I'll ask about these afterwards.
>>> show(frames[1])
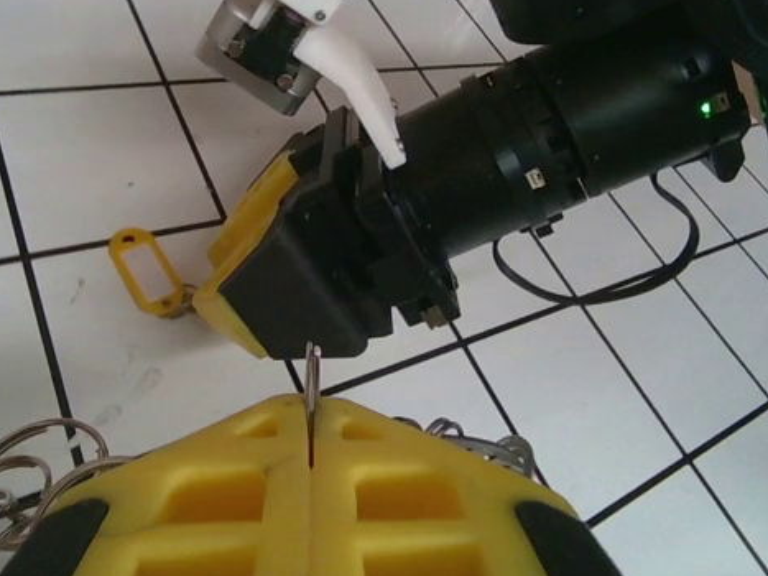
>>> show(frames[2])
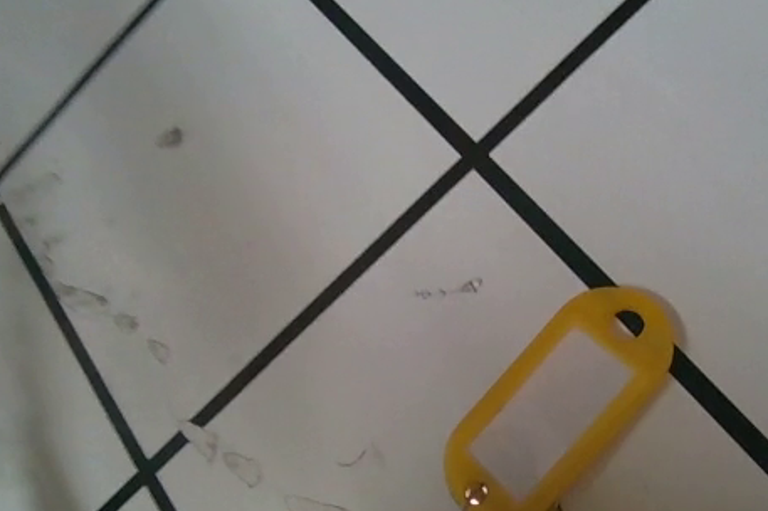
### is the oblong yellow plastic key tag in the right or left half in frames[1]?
left

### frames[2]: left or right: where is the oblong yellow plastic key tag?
right

